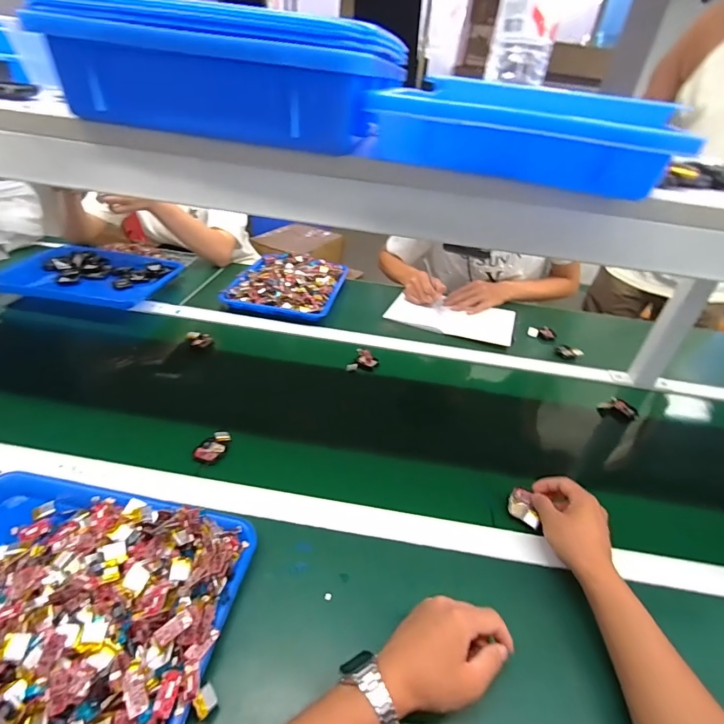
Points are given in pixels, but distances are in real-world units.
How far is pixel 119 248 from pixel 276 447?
0.756 meters

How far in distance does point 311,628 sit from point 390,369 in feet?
1.578

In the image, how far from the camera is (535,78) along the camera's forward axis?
0.497 meters

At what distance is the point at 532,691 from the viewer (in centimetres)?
38.7

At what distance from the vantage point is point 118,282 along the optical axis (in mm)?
905

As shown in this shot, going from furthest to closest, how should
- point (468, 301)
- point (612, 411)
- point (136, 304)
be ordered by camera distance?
point (468, 301) > point (136, 304) > point (612, 411)

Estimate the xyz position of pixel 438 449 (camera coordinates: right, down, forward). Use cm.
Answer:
(15.3, 17.5, 83.1)

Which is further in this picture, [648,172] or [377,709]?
[377,709]

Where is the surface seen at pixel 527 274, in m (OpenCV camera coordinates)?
(0.442, -0.233, 1.107)

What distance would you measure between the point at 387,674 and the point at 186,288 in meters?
0.887

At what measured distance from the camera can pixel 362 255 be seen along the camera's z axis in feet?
8.439

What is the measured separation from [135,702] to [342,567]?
218mm

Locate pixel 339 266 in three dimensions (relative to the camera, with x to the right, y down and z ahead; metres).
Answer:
(-0.061, -0.255, 1.110)

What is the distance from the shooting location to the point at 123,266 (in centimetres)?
97.3

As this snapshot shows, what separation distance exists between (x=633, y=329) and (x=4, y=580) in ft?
3.961

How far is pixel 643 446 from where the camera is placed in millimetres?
1186

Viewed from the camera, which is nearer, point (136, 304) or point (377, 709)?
point (377, 709)

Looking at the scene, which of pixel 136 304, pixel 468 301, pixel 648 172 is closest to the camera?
pixel 648 172

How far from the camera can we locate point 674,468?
111.6 cm

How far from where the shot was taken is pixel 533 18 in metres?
0.459

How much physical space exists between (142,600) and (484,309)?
0.884m

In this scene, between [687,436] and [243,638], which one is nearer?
[243,638]

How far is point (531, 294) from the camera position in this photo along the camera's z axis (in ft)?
3.526
